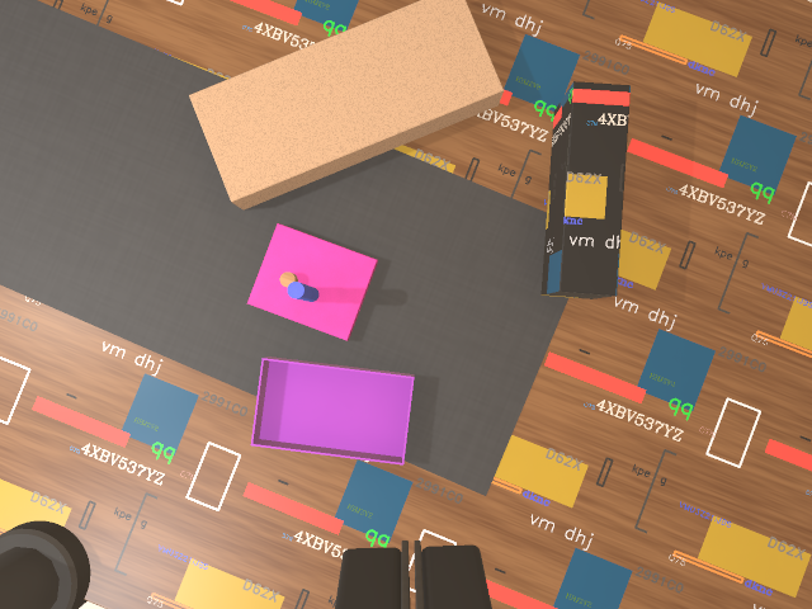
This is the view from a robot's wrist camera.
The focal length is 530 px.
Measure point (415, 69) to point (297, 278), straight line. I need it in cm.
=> 19.7 cm.
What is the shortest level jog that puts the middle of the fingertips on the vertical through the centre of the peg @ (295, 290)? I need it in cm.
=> 10.9 cm.
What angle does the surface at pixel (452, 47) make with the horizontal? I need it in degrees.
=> 0 deg.
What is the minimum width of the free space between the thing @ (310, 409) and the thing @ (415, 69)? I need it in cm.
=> 12.9 cm.
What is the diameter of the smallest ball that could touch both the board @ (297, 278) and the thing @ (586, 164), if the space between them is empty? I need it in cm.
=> 14.2 cm.
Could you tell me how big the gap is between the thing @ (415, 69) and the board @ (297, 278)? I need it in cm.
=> 2.5 cm.
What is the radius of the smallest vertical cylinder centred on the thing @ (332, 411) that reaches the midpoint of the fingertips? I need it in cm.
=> 7.4 cm.
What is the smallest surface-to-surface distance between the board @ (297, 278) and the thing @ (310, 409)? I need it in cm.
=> 2.2 cm.
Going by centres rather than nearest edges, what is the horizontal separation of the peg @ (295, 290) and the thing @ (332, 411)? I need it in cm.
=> 9.8 cm.
